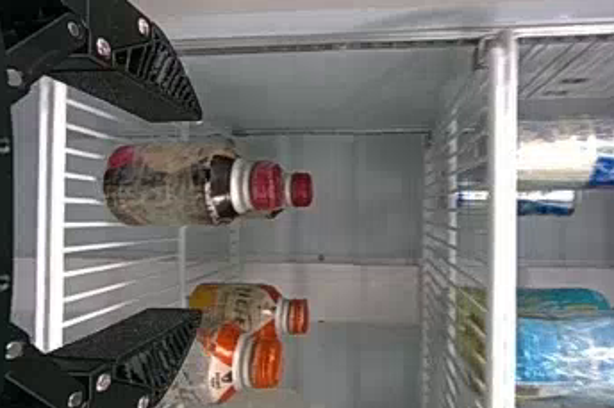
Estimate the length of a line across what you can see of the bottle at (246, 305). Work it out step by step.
True size ≈ 13.3 cm
Edges: (191, 292), (308, 321)
Size in pixels = √((308 − 191)² + (321 − 292)²) = 121 px
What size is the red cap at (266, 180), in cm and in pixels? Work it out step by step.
True size ≈ 3.6 cm
Edges: (266, 161), (266, 209)
Size in pixels = 209 − 161 = 48 px
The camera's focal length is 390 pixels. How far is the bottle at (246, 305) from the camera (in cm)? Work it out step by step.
Distance from the camera = focal length × true size ÷ size in pixels = 390 × 13.3 ÷ 121 = 42.9 cm
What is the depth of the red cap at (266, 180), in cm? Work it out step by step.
Distance from the camera = focal length × true size ÷ size in pixels = 390 × 3.6 ÷ 48 = 29.2 cm
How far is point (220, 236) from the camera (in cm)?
58.5
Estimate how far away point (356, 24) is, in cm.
24.5
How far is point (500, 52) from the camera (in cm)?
21.5
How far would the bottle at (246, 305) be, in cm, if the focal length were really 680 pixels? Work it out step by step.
Distance from the camera = focal length × true size ÷ size in pixels = 680 × 13.3 ÷ 121 = 74.7 cm
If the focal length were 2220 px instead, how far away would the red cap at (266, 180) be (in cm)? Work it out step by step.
Distance from the camera = focal length × true size ÷ size in pixels = 2220 × 3.6 ÷ 48 = 166.5 cm
